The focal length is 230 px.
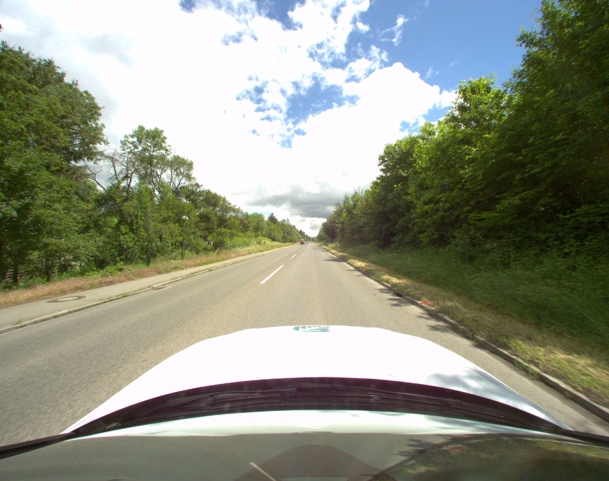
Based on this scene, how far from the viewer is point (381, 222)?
2189 centimetres

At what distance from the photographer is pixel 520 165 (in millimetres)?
8007

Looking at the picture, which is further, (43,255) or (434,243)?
(434,243)

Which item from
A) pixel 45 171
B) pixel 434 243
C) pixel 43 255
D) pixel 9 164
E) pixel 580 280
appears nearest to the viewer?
pixel 580 280

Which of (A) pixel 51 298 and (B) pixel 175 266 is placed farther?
(B) pixel 175 266

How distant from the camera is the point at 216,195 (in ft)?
92.6

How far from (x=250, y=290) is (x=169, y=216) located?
1999cm

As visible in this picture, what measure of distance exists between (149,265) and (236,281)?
8.19 metres

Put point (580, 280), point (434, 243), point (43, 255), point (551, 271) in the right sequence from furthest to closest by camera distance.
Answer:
point (434, 243)
point (43, 255)
point (551, 271)
point (580, 280)

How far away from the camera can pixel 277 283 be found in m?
8.20

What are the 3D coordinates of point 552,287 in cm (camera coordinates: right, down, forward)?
(503, 98, 471)

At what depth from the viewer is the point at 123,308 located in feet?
19.6

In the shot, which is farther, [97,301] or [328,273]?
[328,273]

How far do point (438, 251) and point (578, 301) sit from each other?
7.21 m

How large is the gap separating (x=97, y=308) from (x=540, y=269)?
37.0 ft

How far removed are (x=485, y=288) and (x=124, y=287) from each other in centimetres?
1209

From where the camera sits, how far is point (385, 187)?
745 inches

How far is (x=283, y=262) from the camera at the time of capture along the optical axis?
16373 mm

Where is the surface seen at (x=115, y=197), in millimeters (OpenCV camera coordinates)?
(-14763, -3158, 17453)

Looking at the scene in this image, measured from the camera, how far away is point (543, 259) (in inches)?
247

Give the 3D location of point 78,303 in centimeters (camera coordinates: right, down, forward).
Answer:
(-658, 181, 650)

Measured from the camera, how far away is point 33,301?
21.8ft

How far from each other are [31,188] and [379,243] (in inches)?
758
